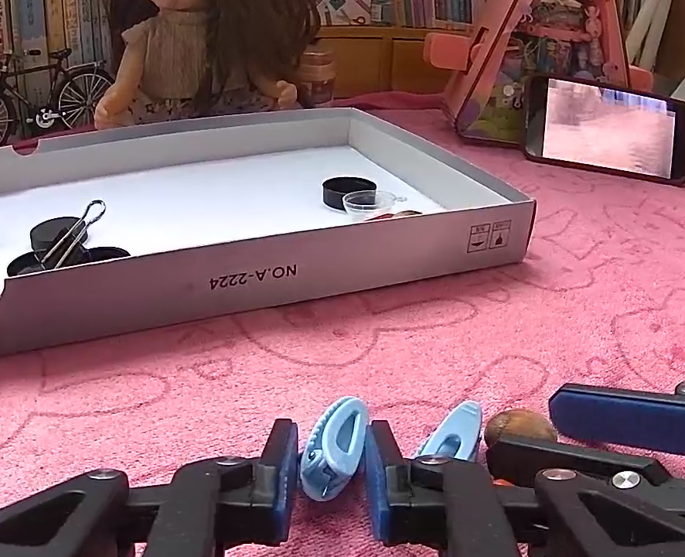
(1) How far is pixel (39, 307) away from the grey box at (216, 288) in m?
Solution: 0.072
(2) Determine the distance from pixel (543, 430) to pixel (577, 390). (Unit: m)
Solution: 0.019
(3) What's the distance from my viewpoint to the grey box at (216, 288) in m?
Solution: 0.230
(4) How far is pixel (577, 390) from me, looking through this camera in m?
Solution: 0.175
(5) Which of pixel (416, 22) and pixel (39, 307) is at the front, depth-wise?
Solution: pixel (39, 307)
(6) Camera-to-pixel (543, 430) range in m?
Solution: 0.168
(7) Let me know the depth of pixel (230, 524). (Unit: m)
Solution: 0.097
